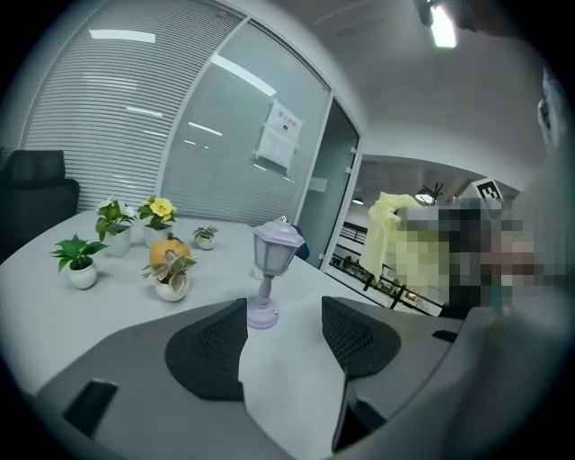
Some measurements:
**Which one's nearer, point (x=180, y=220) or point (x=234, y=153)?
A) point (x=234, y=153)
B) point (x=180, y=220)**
B) point (x=180, y=220)

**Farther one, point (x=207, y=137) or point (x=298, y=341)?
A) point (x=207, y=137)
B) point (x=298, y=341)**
A) point (x=207, y=137)

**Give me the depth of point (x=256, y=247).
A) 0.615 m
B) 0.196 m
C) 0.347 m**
B) 0.196 m

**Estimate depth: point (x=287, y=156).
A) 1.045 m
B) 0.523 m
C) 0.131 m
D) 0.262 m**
A) 1.045 m

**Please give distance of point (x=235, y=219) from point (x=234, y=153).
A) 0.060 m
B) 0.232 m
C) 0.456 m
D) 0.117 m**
C) 0.456 m

